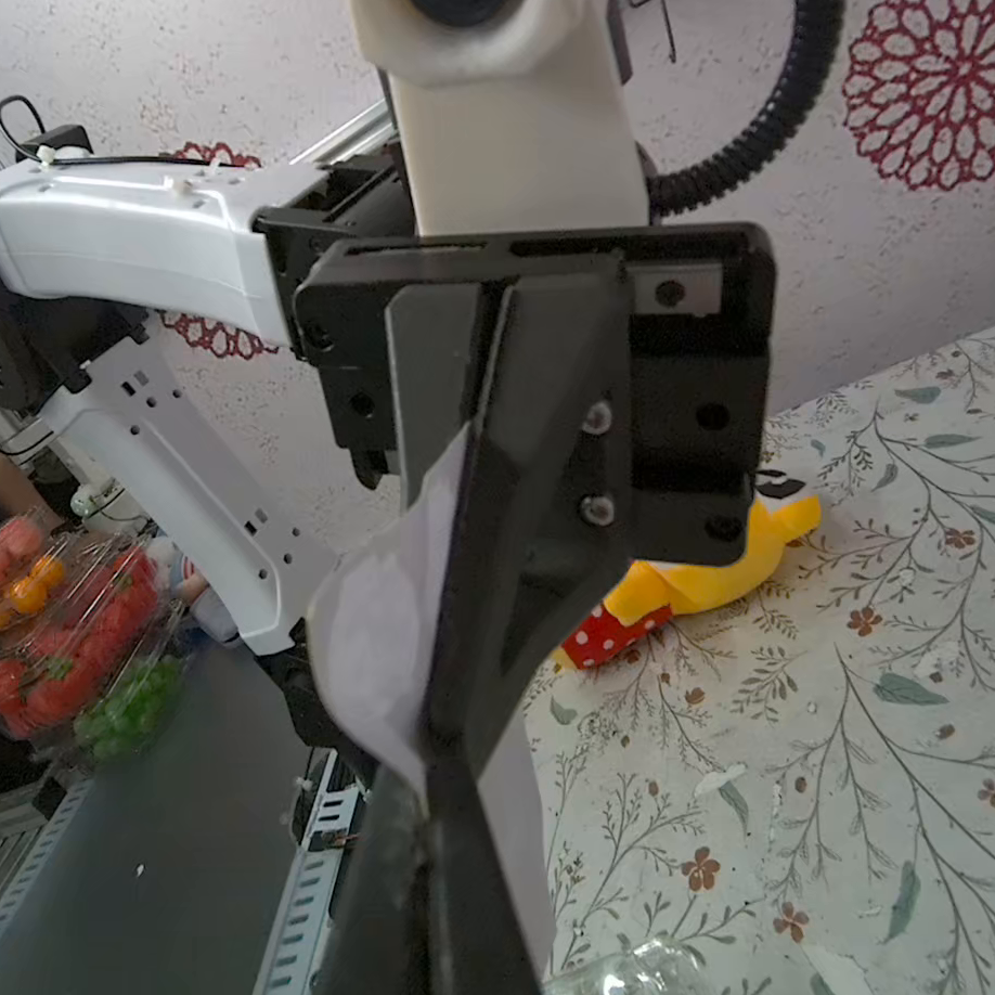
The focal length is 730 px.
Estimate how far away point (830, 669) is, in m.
0.412
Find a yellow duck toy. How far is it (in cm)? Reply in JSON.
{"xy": [662, 590], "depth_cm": 47.3}
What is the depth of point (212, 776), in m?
0.647
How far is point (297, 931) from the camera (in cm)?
46.7
